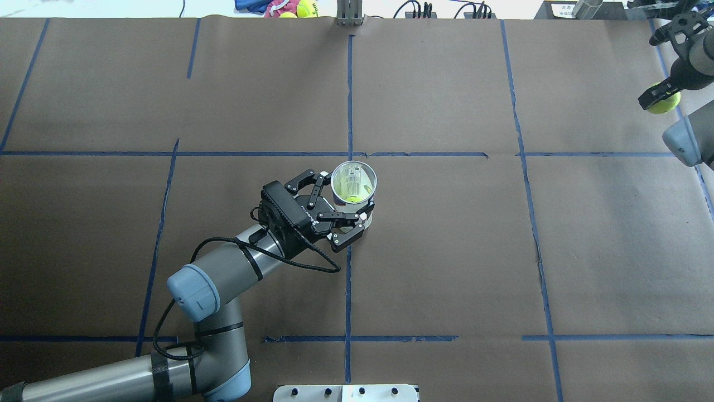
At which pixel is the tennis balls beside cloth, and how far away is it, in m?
(305, 8), 1.113 m
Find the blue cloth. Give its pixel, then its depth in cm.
(255, 7), 117.7 cm
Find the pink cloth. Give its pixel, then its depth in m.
(276, 8), 1.157 m
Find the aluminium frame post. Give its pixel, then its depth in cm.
(349, 12), 99.2 cm
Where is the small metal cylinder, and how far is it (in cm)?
(585, 9), 106.4 cm
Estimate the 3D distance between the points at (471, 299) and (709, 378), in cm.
45.8
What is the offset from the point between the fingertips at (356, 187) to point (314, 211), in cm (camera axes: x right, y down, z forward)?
-6.8, 4.1, -5.0
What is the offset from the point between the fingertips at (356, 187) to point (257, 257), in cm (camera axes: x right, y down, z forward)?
-14.0, 10.4, -12.4
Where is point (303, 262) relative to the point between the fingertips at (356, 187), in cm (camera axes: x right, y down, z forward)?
-11.2, 15.2, 13.8
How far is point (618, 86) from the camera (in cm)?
97.3
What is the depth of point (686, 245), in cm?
82.6
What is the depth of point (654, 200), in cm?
86.0
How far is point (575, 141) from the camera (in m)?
0.910
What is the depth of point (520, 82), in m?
0.975
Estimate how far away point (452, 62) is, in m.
0.989
